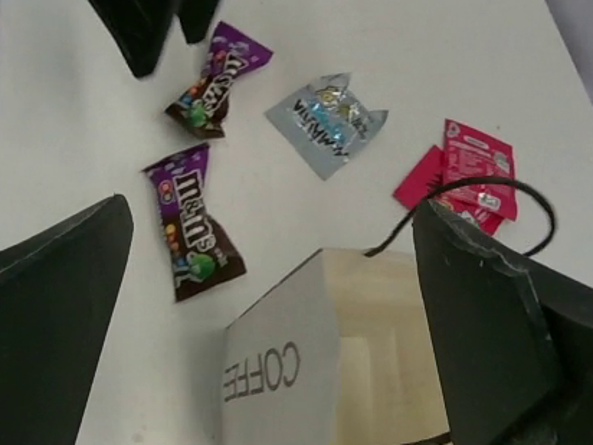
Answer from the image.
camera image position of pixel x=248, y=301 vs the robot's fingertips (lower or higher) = Lower.
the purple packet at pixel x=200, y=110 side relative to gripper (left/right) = Left.
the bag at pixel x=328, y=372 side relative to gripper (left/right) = Right.
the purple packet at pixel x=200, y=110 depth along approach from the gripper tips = 273 mm.
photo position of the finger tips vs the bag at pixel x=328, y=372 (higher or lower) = Higher.
